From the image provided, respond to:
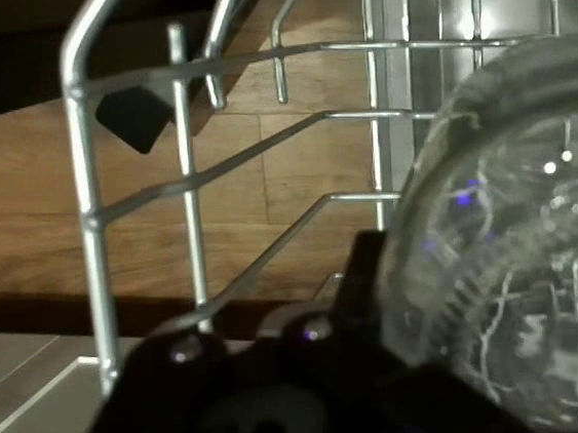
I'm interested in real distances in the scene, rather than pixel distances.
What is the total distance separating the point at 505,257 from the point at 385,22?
65.0 centimetres

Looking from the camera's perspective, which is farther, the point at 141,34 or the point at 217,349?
the point at 141,34

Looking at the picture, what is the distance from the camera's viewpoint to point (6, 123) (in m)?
1.126

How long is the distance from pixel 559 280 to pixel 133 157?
1003mm

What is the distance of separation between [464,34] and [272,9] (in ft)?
1.106

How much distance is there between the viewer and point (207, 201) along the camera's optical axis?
1.083 m

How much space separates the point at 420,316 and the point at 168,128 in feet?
3.161

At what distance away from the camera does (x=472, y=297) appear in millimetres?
114

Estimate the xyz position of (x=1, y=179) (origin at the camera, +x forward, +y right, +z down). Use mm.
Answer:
(1159, -393, -54)

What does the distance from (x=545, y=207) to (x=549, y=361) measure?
2.6cm

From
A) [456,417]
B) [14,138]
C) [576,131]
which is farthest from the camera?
[14,138]

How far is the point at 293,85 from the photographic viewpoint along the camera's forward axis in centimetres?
100.7

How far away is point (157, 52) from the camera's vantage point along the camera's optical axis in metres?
0.822

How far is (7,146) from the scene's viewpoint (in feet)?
3.733

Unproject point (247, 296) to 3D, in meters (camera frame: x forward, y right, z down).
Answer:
(1.109, -0.055, 0.113)

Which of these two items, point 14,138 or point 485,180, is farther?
point 14,138

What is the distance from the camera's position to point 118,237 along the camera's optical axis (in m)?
1.144

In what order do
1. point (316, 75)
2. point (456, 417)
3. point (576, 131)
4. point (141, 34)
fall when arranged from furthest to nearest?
point (316, 75) → point (141, 34) → point (576, 131) → point (456, 417)

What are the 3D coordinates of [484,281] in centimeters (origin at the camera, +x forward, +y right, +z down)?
(11.3, 3.0, 1.0)

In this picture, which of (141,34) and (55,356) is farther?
(55,356)

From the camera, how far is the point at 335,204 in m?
1.026

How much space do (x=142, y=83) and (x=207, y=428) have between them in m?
0.136

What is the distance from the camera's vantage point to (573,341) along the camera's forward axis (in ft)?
0.377
